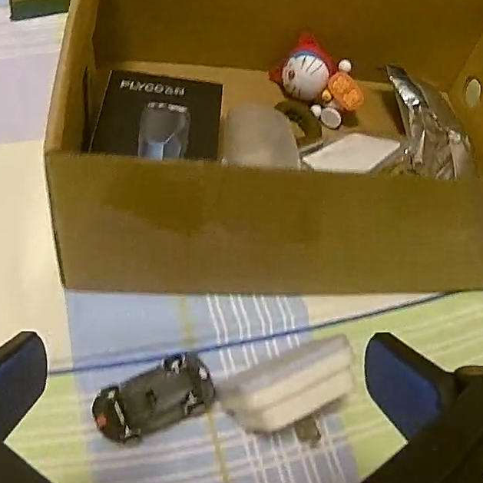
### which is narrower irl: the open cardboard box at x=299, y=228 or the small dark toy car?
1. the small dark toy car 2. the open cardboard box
1

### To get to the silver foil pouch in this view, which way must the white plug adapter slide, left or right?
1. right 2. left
1

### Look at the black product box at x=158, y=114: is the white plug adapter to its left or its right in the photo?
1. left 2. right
2

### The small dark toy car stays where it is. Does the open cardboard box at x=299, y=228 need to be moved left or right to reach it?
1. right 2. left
2

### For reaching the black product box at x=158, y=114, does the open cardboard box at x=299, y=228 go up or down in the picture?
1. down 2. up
2

